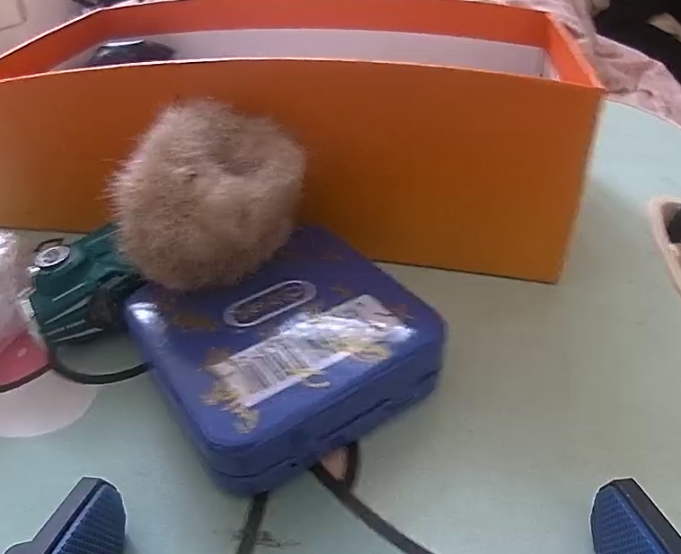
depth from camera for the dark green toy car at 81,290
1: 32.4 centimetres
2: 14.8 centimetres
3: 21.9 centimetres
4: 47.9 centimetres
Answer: 2
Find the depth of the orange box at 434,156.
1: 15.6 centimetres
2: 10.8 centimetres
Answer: 1
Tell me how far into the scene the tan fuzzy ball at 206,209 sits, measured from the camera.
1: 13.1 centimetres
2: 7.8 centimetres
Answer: 1
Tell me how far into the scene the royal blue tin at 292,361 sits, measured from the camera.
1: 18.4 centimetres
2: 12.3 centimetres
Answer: 2
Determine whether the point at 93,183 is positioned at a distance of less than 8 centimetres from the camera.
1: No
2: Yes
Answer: 1
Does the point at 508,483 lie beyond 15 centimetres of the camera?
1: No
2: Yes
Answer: 1
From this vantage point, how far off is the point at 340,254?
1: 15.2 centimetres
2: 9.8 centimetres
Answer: 1
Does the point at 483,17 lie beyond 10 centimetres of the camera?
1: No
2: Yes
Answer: 2
